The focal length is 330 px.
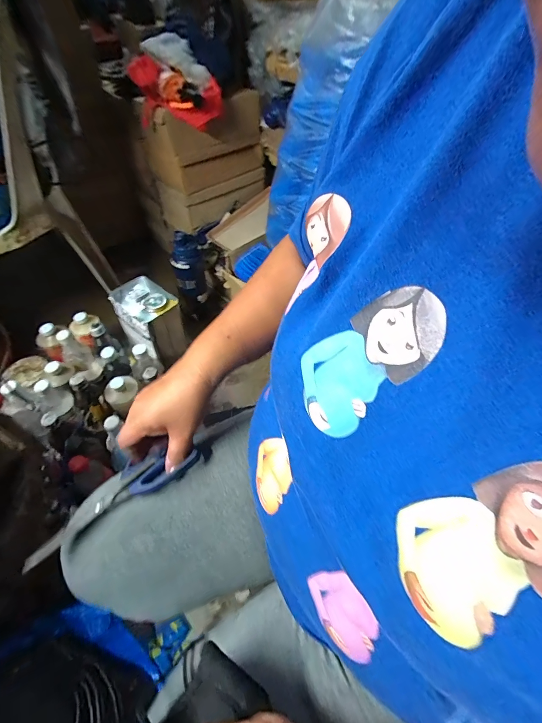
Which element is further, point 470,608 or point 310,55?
point 310,55

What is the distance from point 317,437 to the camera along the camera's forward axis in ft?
0.632

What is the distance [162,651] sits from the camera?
57.3 centimetres

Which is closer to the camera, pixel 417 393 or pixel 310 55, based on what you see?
pixel 417 393

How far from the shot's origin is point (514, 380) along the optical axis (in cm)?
13.3

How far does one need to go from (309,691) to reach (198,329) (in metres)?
0.939

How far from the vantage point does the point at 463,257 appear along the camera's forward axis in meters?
0.145

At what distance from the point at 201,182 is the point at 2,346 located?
0.691 meters

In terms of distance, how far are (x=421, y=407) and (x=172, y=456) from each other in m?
0.268

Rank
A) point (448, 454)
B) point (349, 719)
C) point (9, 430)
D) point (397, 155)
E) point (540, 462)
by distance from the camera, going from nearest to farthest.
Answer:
point (540, 462) < point (448, 454) < point (397, 155) < point (349, 719) < point (9, 430)

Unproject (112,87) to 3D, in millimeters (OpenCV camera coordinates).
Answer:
(-467, -808, 968)

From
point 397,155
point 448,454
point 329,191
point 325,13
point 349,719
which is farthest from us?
point 325,13

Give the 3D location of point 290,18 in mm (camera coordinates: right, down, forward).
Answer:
(46, -792, 758)

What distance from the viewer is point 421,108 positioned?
160 mm

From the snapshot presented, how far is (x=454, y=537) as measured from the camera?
139mm

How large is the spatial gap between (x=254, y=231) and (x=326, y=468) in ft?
3.711

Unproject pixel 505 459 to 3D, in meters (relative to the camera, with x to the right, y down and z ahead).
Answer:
(0.095, 0.040, 0.133)

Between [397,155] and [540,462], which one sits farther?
[397,155]

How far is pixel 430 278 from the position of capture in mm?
155

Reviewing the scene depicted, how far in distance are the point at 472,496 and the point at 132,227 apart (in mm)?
1478

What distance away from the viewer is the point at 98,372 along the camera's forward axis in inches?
36.07

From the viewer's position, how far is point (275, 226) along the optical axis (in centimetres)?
88.4

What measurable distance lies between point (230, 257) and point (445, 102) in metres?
0.802
